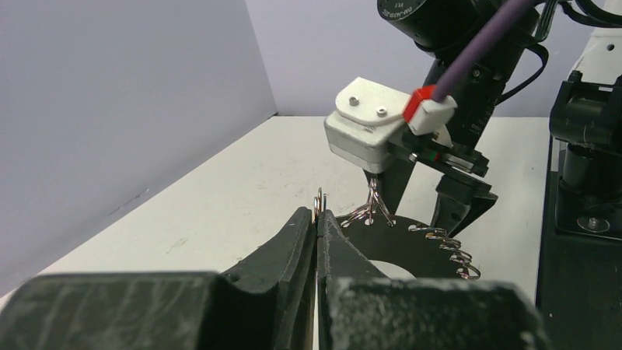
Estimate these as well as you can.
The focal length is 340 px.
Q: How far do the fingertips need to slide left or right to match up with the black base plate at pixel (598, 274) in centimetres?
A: Roughly 27.9cm right for the black base plate at pixel (598, 274).
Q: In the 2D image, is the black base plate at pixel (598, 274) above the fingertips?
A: No.
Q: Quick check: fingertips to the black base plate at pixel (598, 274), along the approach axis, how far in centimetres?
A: Roughly 5.9cm.
